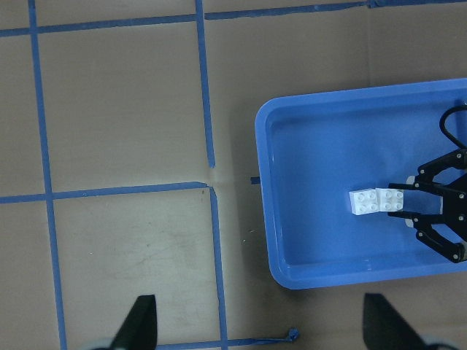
The block at x=363, y=200 - right of the hand or not? (Y/N)

Y

From the tips of the fingers, how far forward along the approach axis is the block at x=363, y=200 in inches?

12.4 inches

